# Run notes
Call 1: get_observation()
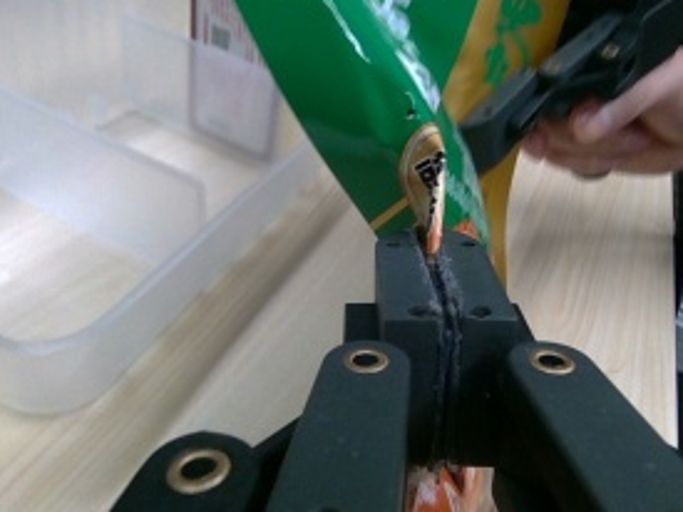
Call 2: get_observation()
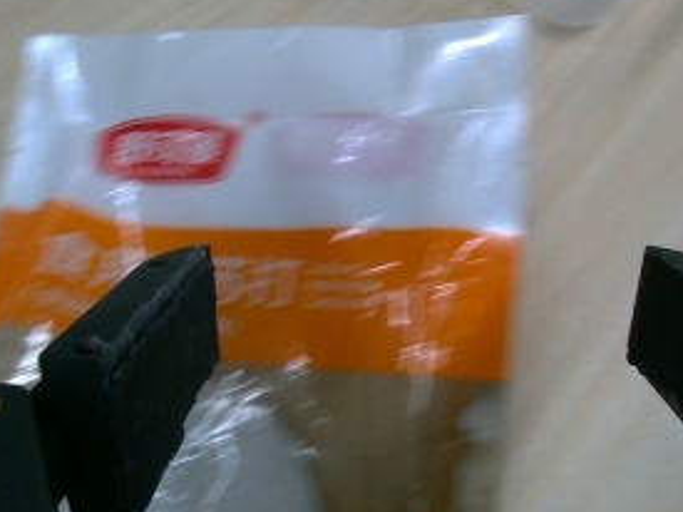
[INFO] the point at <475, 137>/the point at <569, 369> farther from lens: The point at <475, 137>
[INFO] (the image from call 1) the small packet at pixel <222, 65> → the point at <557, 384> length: 0.279 m
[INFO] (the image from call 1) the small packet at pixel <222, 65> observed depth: 0.299 m
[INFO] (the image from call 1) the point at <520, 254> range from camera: 0.326 m
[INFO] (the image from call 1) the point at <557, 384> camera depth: 0.065 m
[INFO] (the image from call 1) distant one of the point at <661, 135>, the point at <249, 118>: The point at <249, 118>
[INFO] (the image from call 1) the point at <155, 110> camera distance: 0.340 m
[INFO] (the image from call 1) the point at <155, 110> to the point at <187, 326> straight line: 0.165 m
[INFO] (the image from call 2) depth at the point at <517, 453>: 0.160 m
